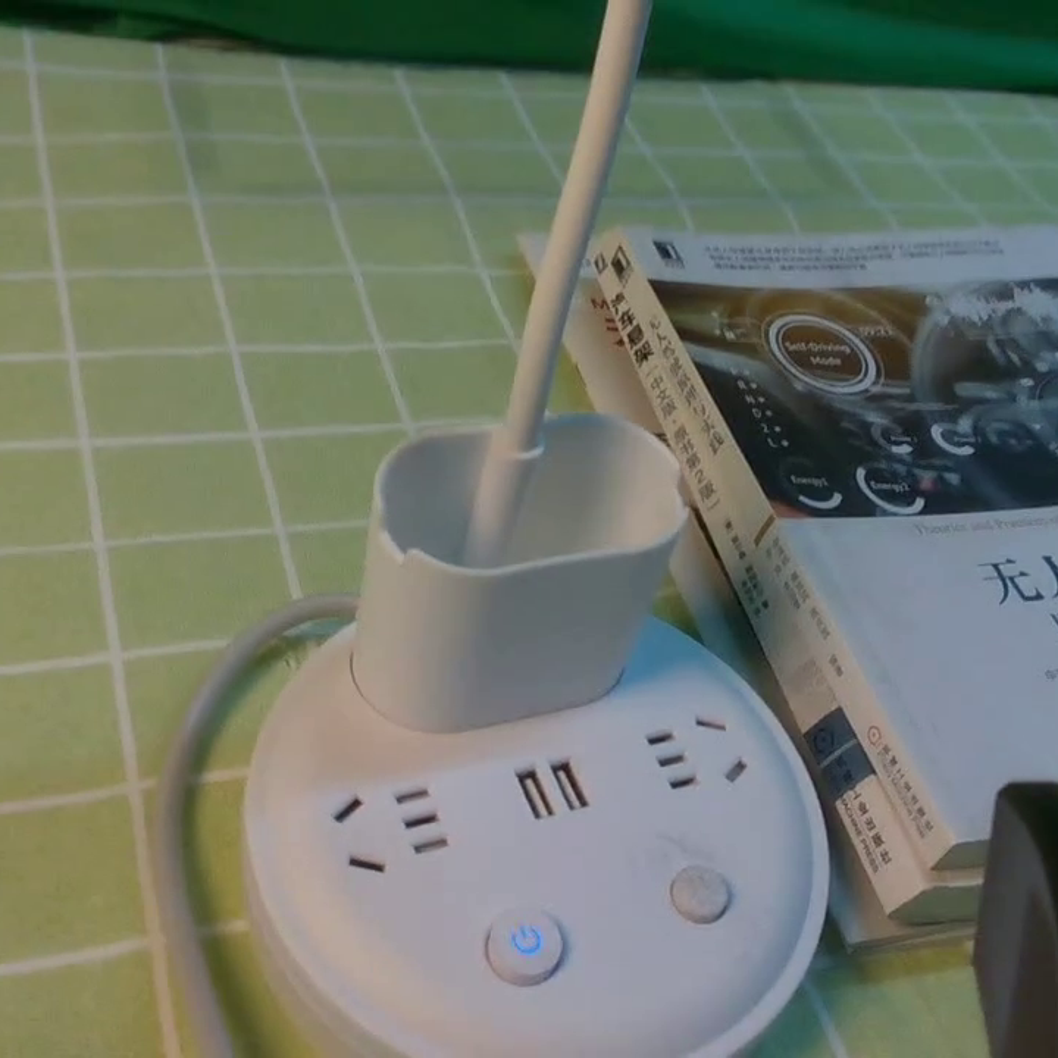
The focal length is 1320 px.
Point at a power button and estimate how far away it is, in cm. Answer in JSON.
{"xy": [522, 935], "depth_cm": 27.0}
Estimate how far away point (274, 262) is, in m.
0.458
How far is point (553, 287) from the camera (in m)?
0.272
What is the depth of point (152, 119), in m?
0.497
